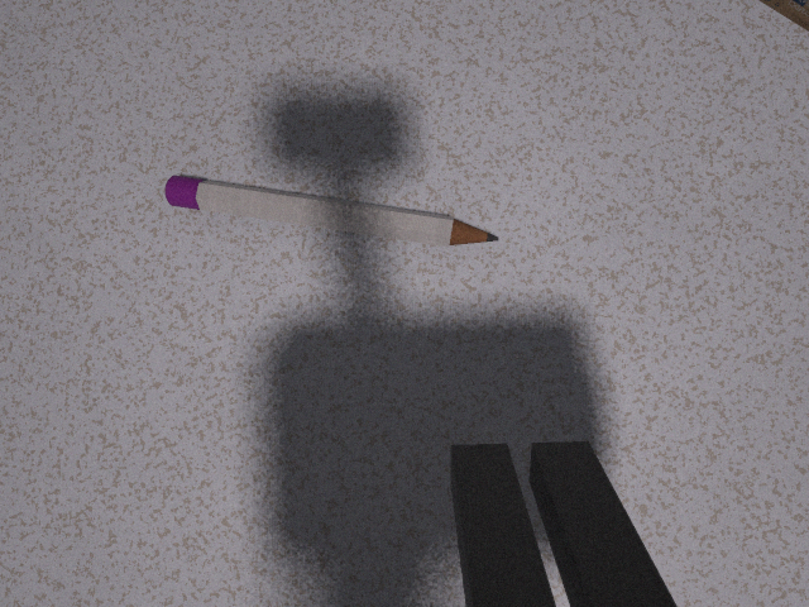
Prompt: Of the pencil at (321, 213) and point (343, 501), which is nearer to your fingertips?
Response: point (343, 501)

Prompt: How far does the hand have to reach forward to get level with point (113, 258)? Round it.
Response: 8 centimetres

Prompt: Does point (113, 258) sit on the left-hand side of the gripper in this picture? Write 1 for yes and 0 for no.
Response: 1

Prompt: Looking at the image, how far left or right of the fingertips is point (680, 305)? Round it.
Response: 6 centimetres right

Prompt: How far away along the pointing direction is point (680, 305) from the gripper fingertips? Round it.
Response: 6 centimetres

